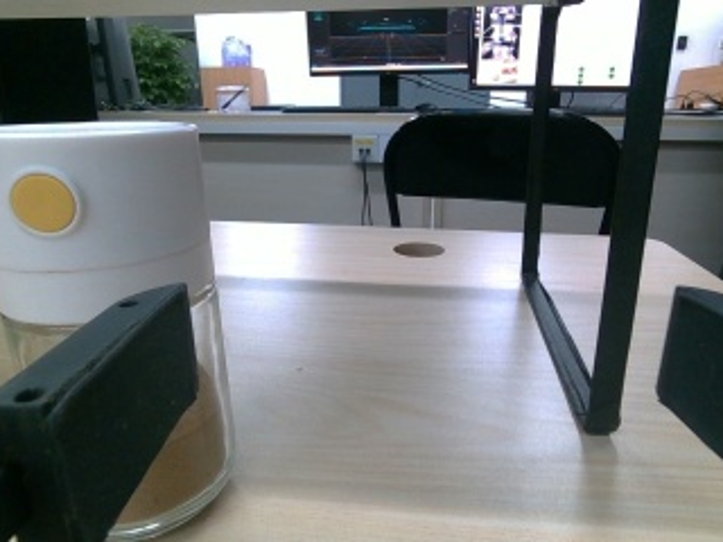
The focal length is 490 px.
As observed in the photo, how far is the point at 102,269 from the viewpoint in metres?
0.128

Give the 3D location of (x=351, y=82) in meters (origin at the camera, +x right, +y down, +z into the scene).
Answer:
(-0.084, -1.653, 4.285)

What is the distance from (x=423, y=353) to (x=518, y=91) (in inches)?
64.29

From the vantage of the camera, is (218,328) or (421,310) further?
(421,310)

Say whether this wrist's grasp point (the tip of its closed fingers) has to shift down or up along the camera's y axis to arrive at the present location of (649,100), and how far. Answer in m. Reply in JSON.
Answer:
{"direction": "up", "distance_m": 0.065}

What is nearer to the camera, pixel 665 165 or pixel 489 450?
pixel 489 450

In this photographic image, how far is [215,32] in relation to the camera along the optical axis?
14.560ft

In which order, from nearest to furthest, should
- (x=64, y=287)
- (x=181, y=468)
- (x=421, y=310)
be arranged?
(x=64, y=287) < (x=181, y=468) < (x=421, y=310)

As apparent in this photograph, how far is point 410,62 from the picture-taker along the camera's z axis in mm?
1777

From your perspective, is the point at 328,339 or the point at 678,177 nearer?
the point at 328,339

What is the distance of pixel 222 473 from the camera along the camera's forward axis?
0.583 feet

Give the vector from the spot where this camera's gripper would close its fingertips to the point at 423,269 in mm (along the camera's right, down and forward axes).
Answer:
(41, -7, 309)

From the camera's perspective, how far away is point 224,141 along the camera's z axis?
1.615 meters

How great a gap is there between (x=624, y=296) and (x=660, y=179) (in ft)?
4.982

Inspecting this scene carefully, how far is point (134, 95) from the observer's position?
188.7cm

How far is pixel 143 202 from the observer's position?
0.128 metres

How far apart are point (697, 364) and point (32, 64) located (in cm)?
163.0

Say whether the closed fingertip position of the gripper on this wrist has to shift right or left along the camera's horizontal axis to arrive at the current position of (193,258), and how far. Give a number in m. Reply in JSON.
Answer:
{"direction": "left", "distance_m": 0.062}

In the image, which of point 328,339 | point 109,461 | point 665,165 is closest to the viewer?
point 109,461

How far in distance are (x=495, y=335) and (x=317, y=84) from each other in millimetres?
4468

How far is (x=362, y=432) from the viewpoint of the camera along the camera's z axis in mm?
216

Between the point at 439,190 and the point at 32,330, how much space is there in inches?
34.54

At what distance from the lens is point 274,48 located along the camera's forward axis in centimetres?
437.5

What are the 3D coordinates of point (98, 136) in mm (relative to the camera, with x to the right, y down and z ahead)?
(-62, -32, 118)

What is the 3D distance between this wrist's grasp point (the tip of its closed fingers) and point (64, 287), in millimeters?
90

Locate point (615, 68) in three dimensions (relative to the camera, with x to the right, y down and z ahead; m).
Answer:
(0.847, -0.674, 1.587)

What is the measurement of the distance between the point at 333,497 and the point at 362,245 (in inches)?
13.03
